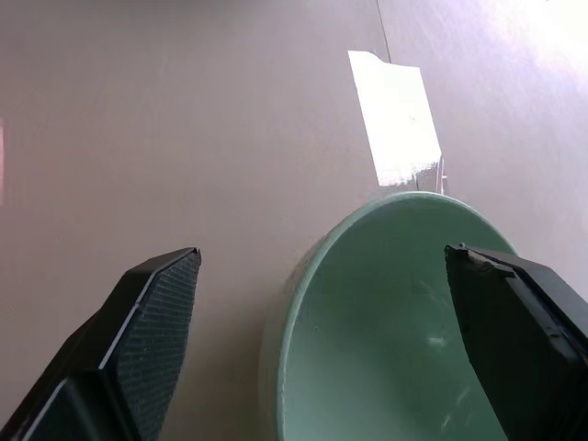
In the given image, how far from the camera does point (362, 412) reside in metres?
0.147

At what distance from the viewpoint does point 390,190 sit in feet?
0.699

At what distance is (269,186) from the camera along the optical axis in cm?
17.5

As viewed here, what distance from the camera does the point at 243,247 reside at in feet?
0.527

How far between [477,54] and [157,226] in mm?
292

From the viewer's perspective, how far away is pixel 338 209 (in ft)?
0.630

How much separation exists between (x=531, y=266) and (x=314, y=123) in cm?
14.2

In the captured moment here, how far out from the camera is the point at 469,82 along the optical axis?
281 millimetres

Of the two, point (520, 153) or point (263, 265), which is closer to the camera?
point (263, 265)

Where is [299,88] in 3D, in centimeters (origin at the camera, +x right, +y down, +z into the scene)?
(0.6, -7.1, 19.7)

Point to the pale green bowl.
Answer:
(385, 332)

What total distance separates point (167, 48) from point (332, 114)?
9.1 centimetres

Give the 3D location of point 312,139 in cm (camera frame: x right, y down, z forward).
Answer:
(1.3, -4.3, 19.4)

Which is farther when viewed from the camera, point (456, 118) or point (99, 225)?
point (456, 118)

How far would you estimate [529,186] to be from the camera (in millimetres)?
288

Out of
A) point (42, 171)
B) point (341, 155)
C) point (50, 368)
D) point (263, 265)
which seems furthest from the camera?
point (341, 155)

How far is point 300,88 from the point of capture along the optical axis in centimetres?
19.7

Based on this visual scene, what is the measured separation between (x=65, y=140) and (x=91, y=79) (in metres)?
0.029
